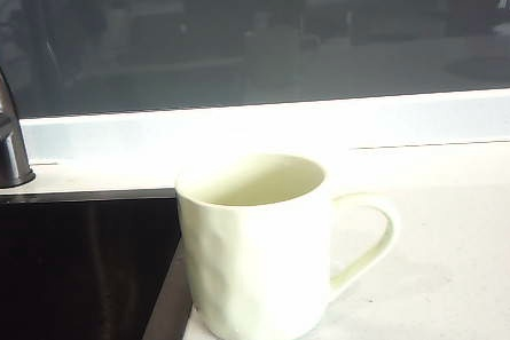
If the handle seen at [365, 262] were nudged slightly to the left from the camera's view, would the handle and the mug end up further apart or closer together?
A: further apart B: closer together
B
If a cursor that belongs on the handle sat on the mug instead, which way would it be off, left or right?
A: right B: left
B
